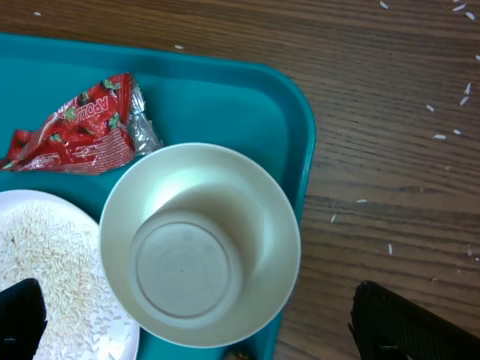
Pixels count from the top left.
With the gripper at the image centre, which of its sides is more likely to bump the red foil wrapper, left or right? left
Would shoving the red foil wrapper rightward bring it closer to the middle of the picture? yes
